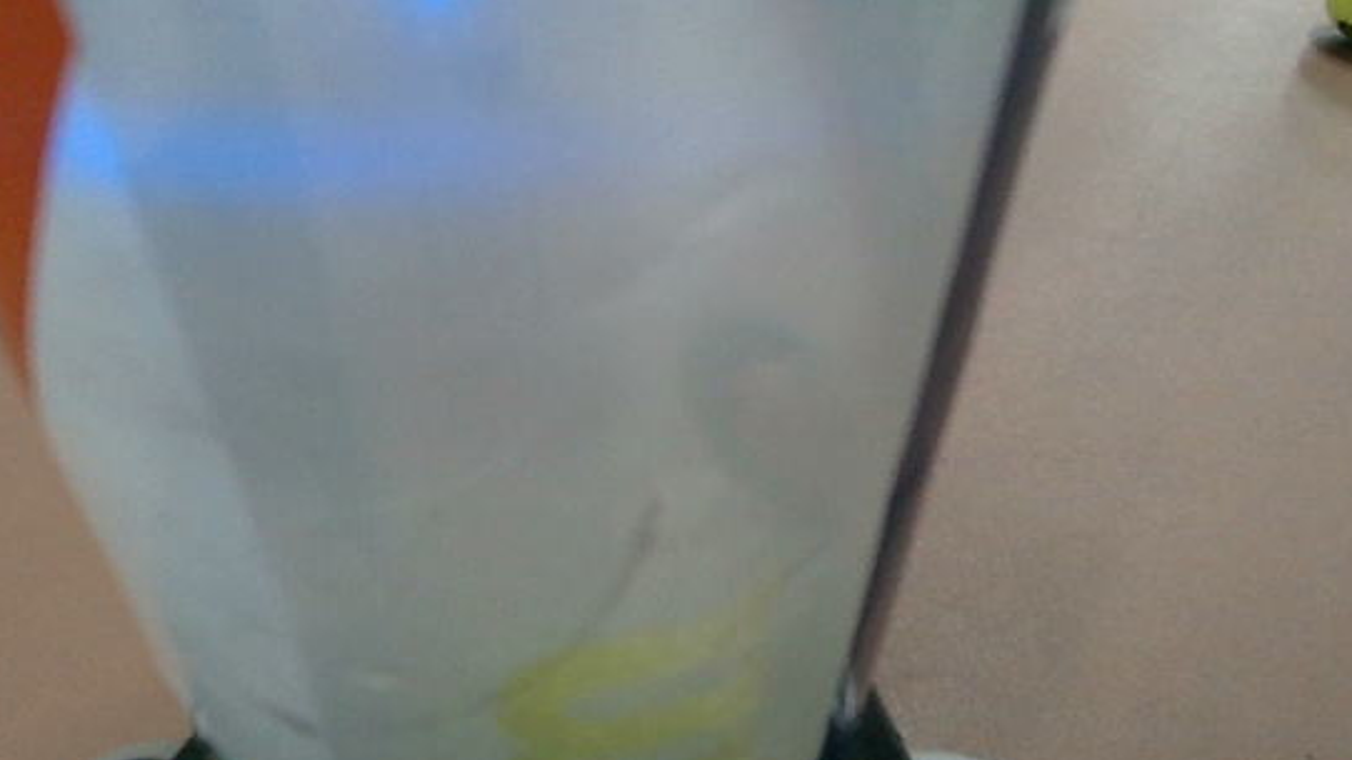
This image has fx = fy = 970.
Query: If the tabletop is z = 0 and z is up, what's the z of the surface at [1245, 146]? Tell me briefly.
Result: It's 0 centimetres up.
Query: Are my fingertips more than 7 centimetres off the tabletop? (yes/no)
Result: no
